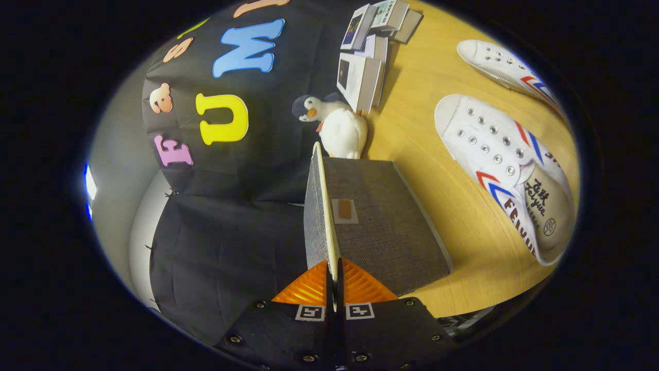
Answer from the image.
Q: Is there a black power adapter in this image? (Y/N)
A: N
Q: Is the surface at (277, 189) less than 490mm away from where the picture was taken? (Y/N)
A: N
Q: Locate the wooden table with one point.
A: (422, 129)
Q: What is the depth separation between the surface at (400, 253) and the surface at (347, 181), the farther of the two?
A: Along the viewing axis, the surface at (347, 181) lies beyond the surface at (400, 253) by 68mm.
